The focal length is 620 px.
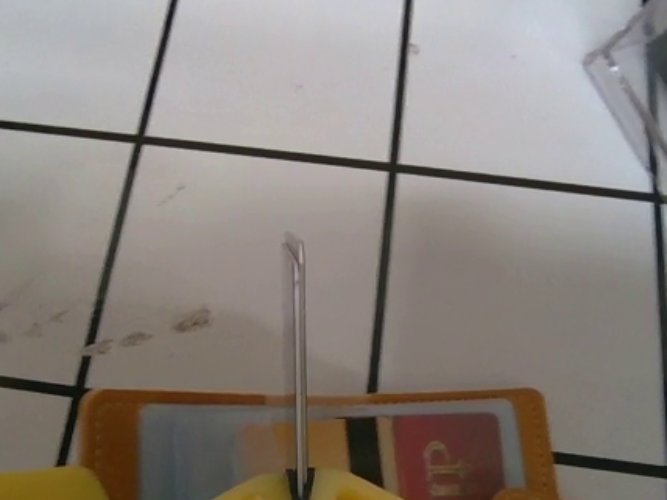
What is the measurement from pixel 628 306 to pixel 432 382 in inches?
3.01

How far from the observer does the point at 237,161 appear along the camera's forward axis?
0.239 metres

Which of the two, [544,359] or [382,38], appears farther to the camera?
[382,38]

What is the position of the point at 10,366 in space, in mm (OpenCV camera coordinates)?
(-113, 41, 205)

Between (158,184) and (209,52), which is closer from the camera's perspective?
(158,184)

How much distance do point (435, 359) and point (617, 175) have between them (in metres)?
0.103

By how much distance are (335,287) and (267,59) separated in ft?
0.334

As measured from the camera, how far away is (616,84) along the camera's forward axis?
10.05 inches

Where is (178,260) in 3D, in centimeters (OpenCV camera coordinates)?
(-5.7, 0.4, 22.2)

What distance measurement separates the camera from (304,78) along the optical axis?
25.4 cm

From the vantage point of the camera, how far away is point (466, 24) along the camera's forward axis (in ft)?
0.876

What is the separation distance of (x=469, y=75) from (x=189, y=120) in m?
0.115

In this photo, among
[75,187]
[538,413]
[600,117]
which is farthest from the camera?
[600,117]

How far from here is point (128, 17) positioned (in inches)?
10.28

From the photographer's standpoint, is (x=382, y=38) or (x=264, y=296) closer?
(x=264, y=296)

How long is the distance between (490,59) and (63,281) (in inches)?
7.48

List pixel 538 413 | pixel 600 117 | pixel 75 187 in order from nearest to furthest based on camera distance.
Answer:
pixel 538 413 < pixel 75 187 < pixel 600 117

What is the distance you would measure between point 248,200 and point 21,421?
0.112 metres

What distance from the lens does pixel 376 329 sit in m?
0.217

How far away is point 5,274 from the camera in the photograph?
0.217 metres

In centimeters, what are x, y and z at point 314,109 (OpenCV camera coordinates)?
(-0.8, -5.6, 24.8)

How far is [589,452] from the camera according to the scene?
20.5cm

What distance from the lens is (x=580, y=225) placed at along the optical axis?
0.235 m
